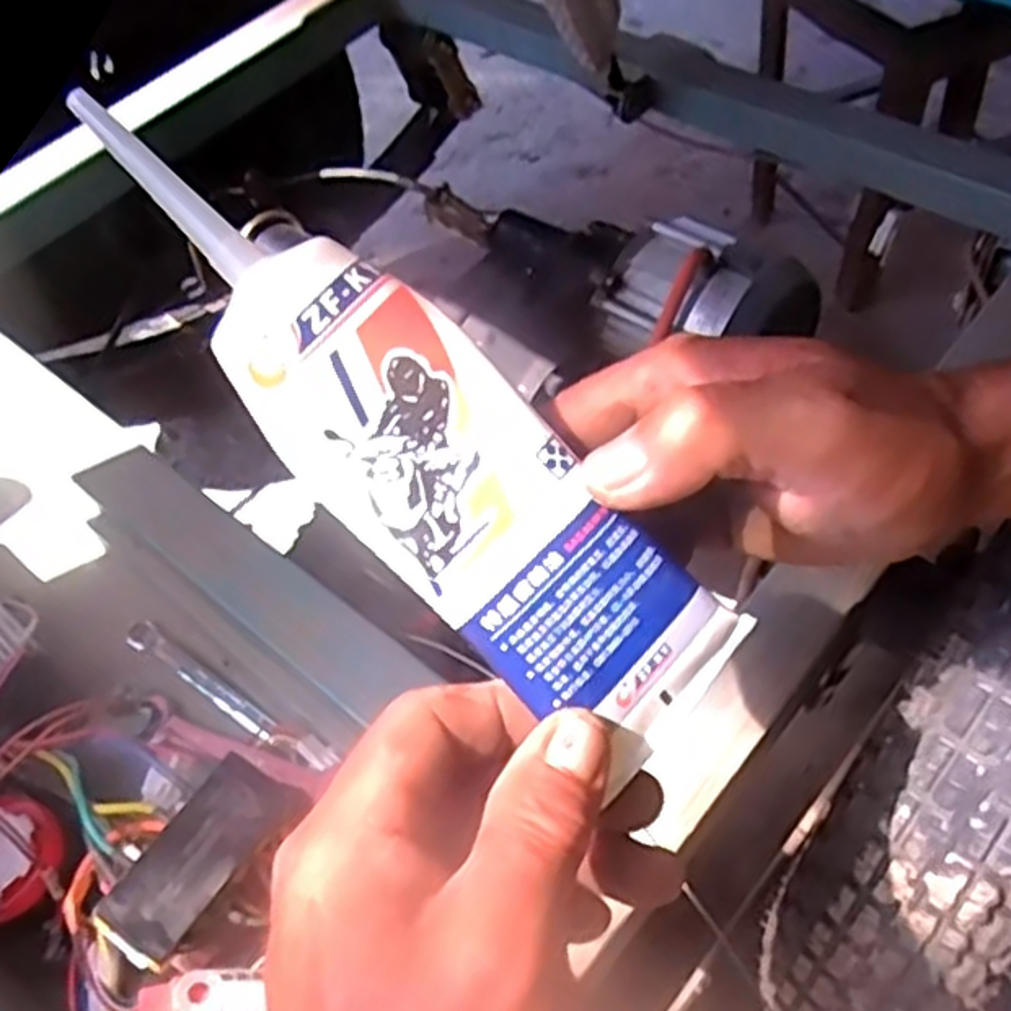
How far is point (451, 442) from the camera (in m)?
0.233
